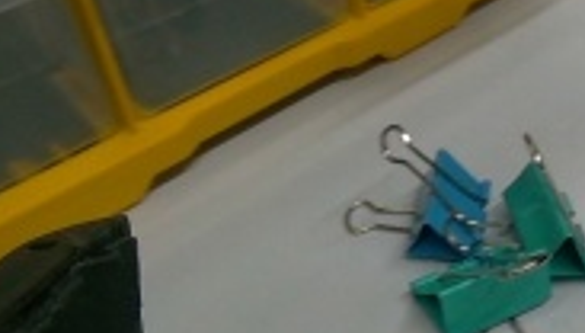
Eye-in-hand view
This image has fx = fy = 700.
depth of point 506,267: 225 mm
depth of point 218,52: 304 mm
depth of point 452,184: 258 mm
depth of point 382,33: 338 mm
depth of point 490,206: 270 mm
